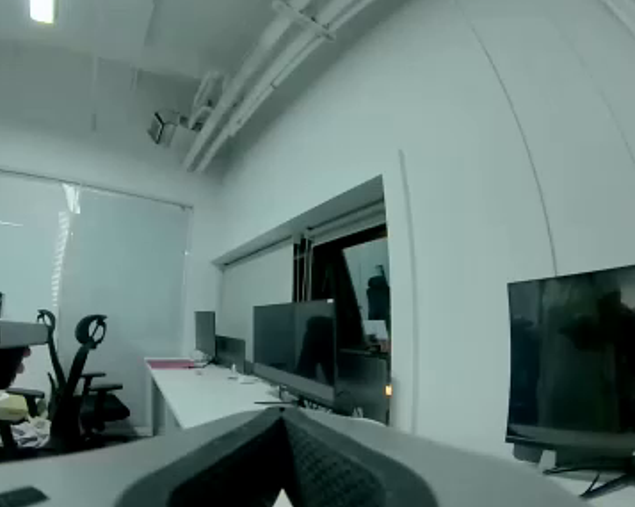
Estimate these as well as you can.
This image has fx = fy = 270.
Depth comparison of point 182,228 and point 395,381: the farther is point 182,228.
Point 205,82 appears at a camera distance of 2.07 m.
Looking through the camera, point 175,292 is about 2.45 m away.
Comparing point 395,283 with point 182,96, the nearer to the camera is point 395,283.
